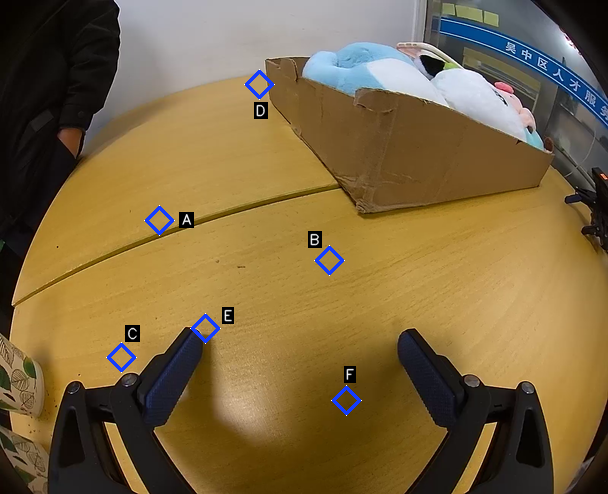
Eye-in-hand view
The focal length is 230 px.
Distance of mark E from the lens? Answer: 4.6 in.
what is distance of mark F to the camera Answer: 3.8 in.
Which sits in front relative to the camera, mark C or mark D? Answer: Mark C.
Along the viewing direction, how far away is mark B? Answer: 5.7 in.
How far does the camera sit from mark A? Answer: 6.6 in.
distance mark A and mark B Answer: 5.5 in.
